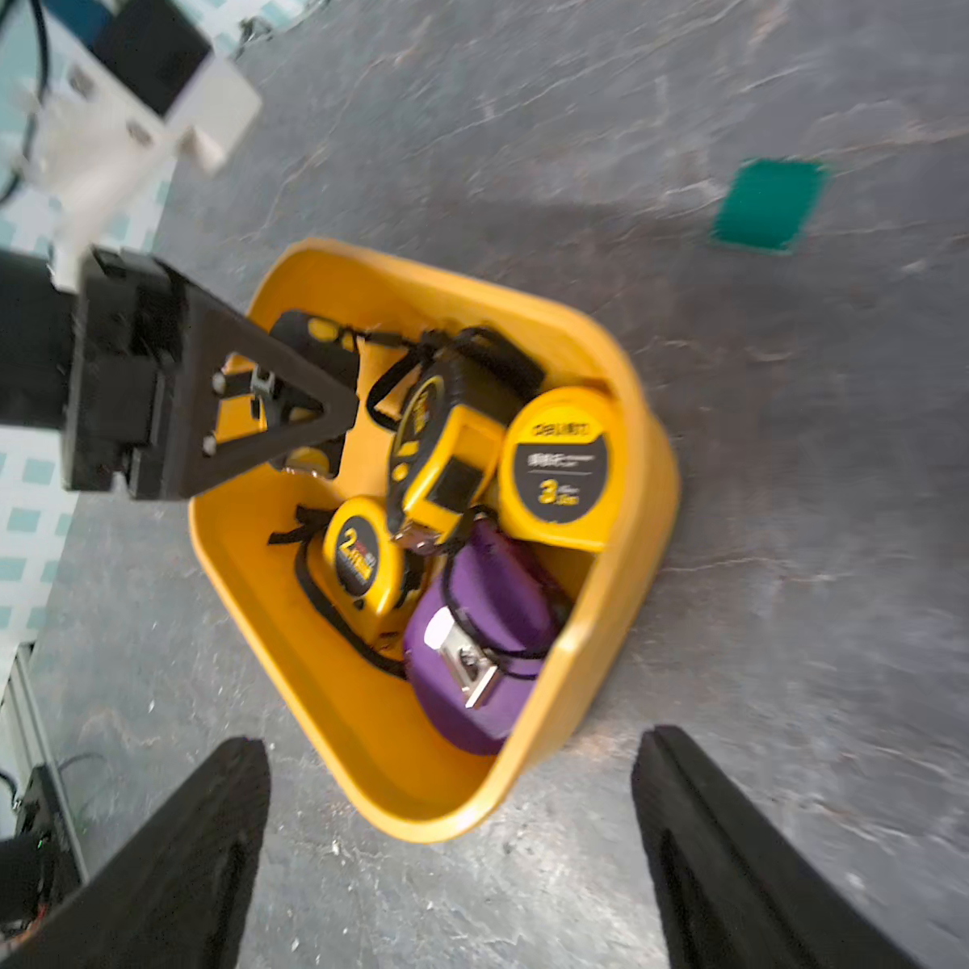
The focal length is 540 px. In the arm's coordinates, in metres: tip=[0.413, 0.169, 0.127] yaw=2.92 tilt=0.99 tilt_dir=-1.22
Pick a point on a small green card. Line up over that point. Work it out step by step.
Small green card: at (765, 210)
Where the gripper would land: (676, 722)
Offset right in the image ≈ 0.052 m
Offset up in the image ≈ 0.160 m
Image right, in the arm's axes = (cos(yaw), sin(yaw)) = (cos(2.92), sin(2.92)) = (-0.976, 0.220)
Image up, in the arm's axes = (-sin(yaw), cos(yaw)) = (-0.220, -0.976)
Move = offset right · image right + offset up · image up = 0.052 · (-0.976, 0.220) + 0.160 · (-0.220, -0.976) = (-0.086, -0.145) m
Target = tip + move = (0.413, 0.169) + (-0.086, -0.145) = (0.327, 0.024) m
Distance to move = √((-0.086)² + (-0.145)²) = 0.169 m
Lined up to begin with (within 0.02 m)? 0.169 ≥ 0.02, so no
